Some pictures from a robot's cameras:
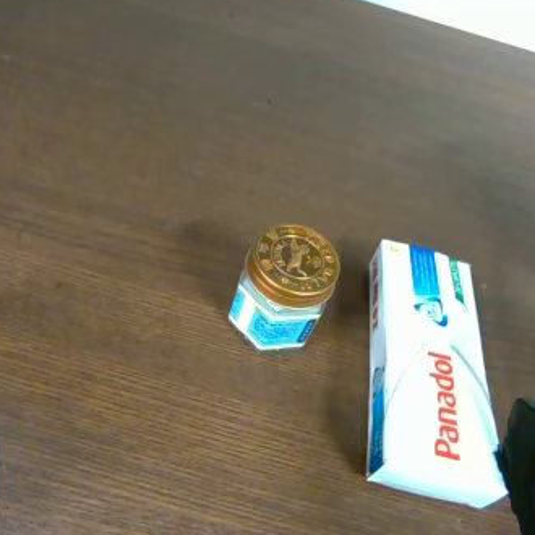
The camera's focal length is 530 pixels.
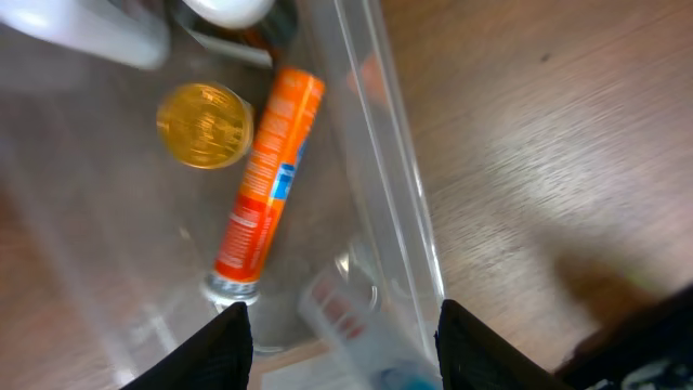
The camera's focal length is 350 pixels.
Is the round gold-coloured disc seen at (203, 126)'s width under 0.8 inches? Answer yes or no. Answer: no
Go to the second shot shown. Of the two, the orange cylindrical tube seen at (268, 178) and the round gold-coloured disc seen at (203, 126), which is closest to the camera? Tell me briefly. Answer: The round gold-coloured disc, I think.
